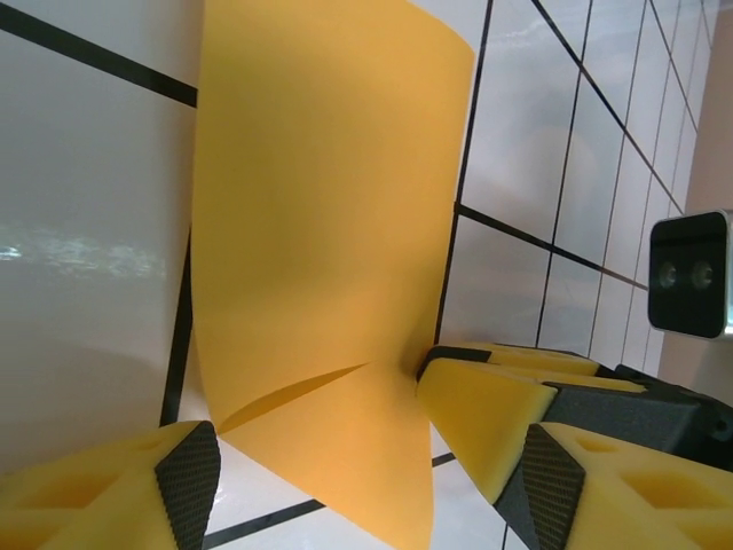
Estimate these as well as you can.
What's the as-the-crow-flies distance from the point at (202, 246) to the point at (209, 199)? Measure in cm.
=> 1.0 cm.
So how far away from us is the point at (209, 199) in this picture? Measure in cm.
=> 9.6 cm.
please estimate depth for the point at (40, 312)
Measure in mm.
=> 78 mm.
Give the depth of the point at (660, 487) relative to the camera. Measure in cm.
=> 7.0 cm.
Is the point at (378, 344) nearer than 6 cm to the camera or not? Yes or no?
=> No.
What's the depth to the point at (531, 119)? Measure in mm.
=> 207 mm.
